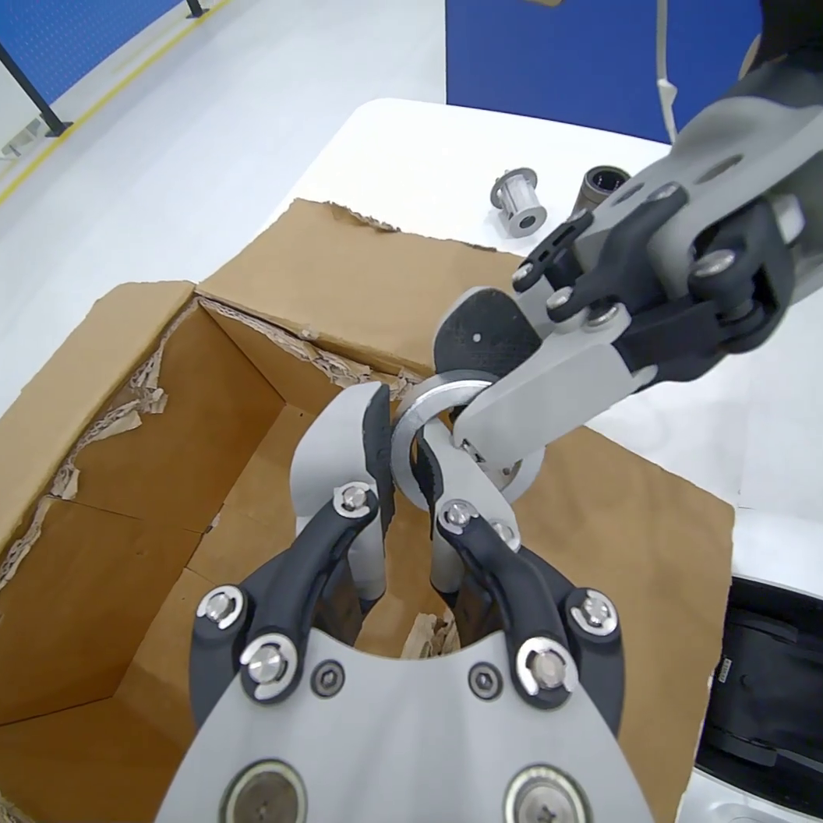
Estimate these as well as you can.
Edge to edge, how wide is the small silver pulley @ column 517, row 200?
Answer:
Around 4.5 cm
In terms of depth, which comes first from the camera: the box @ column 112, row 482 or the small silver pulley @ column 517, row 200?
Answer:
The box
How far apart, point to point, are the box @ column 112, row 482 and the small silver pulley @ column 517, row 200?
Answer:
Around 47.0 cm
